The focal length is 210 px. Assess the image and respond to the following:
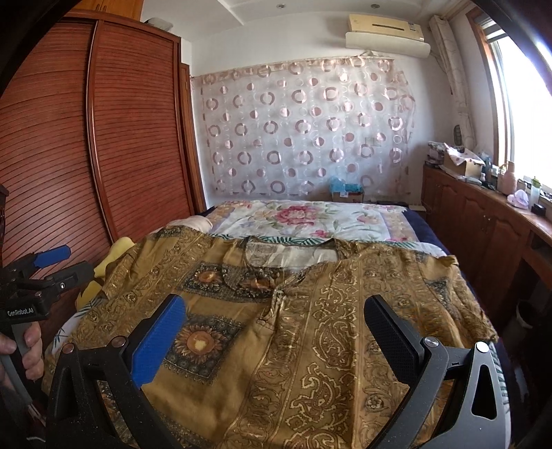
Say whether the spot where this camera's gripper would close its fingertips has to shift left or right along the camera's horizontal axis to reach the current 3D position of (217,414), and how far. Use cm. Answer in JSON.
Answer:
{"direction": "left", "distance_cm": 5.4}

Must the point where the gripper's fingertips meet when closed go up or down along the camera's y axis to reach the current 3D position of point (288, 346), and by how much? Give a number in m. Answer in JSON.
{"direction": "down", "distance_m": 0.084}

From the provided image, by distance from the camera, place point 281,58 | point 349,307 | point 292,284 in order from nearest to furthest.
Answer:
point 349,307
point 292,284
point 281,58

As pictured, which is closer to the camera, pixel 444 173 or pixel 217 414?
pixel 217 414

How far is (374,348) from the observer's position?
194 mm

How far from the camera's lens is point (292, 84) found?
1.678 meters

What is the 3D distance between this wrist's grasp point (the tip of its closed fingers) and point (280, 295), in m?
0.162

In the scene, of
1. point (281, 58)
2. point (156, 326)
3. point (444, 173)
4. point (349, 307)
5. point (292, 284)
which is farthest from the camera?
point (281, 58)

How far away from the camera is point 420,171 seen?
172.1 cm

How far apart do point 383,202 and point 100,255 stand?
2.226 m

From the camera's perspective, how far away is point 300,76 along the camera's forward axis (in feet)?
5.323

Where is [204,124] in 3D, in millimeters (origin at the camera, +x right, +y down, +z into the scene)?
(-762, -1233, 2041)

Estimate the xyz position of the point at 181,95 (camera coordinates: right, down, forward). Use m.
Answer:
(-0.623, -0.957, 1.115)

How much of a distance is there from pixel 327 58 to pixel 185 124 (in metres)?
1.494

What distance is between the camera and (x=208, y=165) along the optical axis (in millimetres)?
2243

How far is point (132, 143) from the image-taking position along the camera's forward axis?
2.759 ft

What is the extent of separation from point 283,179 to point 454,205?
1.634m

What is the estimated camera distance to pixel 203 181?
2.337 meters

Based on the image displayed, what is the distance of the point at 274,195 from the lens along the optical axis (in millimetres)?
2207

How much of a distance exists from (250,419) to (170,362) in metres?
0.114

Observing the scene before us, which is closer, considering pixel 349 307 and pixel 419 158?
pixel 349 307

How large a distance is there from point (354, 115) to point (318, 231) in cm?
138.1

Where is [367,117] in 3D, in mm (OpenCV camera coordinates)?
(889, -1129, 1652)

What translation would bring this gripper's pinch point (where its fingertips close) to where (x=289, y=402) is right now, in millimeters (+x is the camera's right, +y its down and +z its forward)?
(13, 116, 25)

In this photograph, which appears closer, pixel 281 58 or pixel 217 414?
pixel 217 414

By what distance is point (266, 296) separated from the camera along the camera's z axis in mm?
293

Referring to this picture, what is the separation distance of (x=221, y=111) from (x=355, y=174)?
1.527 m
